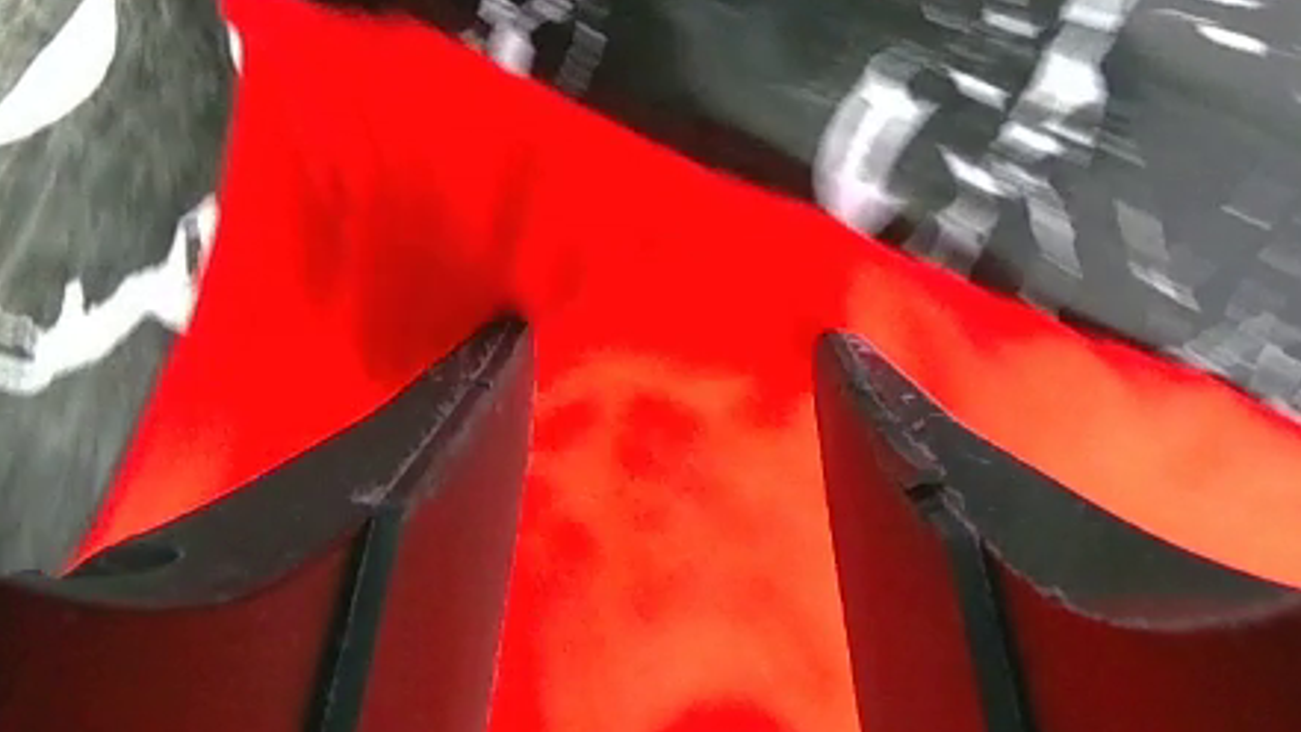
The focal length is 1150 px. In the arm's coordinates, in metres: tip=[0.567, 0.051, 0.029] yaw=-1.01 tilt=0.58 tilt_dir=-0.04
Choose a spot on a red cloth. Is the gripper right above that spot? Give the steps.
Red cloth: at (417, 190)
Where the gripper would land: (650, 321)
Gap right in the picture ≈ -0.029 m
Gap up in the picture ≈ 0.022 m
Picture right, in the arm's axes = (cos(yaw), sin(yaw)) = (cos(-1.01), sin(-1.01)) = (0.532, -0.847)
Picture up, in the arm's axes = (-sin(yaw), cos(yaw)) = (0.847, 0.532)
Move = gap right · picture right + gap up · picture up = -0.029 · (0.532, -0.847) + 0.022 · (0.847, 0.532) = (0.003, 0.036) m
Goal = tip + move = (0.567, 0.051) + (0.003, 0.036) = (0.570, 0.087) m
Distance to move = √(0.003² + 0.036²) = 0.036 m
Lined up (within 0.02 m)? 0.036 ≥ 0.02, so no
